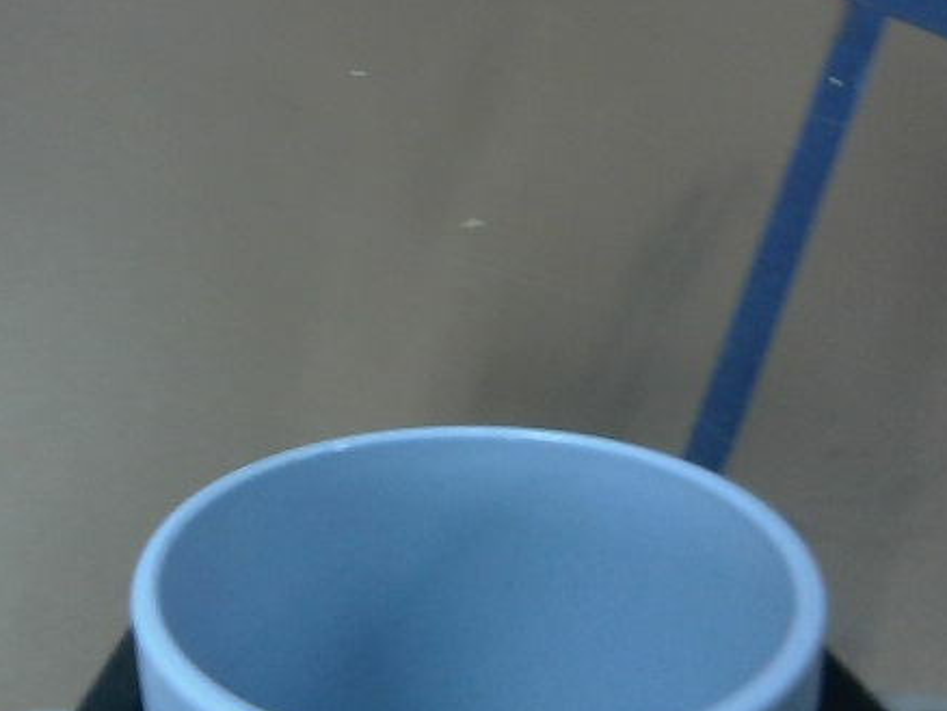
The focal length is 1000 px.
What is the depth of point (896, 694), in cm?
22.3
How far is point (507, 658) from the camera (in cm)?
14.5
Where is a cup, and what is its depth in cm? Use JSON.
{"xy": [446, 597], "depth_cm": 14.6}
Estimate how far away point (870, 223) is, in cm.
22.2
